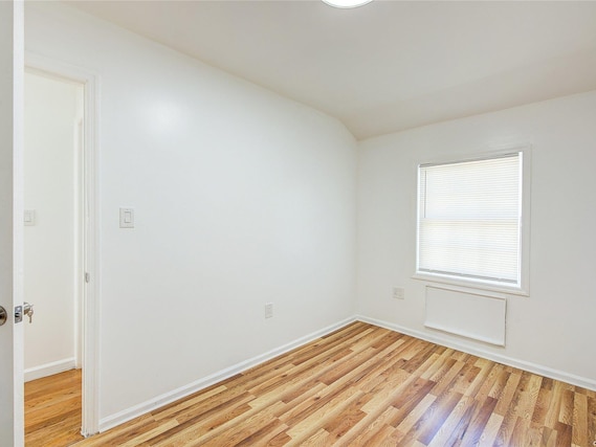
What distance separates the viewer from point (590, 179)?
7.43ft

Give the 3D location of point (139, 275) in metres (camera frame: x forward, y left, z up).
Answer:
(1.88, 1.04, -0.34)

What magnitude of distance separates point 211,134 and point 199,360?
5.72 ft

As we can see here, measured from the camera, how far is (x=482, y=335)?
108 inches

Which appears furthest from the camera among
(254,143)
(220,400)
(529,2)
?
(254,143)

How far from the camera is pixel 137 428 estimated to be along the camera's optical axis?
68.9 inches

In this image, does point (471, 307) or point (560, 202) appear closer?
point (560, 202)

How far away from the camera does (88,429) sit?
5.52 feet

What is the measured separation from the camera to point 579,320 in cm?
232

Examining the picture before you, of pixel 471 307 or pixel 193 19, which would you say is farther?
pixel 471 307

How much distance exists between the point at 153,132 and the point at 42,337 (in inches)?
76.0

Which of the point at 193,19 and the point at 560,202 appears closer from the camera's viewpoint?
the point at 193,19

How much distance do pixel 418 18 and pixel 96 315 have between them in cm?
259

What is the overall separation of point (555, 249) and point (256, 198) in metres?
2.57

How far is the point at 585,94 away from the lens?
229 centimetres

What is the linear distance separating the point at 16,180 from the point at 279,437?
182 cm

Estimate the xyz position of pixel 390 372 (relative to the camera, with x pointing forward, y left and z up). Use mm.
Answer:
(2463, -789, -1273)

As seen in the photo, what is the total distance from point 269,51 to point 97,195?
4.88 feet

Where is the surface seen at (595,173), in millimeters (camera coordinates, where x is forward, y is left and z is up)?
(2244, -2307, 391)

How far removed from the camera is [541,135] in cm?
248

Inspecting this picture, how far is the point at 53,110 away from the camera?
2.33 metres

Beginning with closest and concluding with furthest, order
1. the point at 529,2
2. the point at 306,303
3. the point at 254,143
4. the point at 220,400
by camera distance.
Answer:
the point at 529,2 < the point at 220,400 < the point at 254,143 < the point at 306,303

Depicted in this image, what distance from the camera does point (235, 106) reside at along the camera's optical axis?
7.81 feet
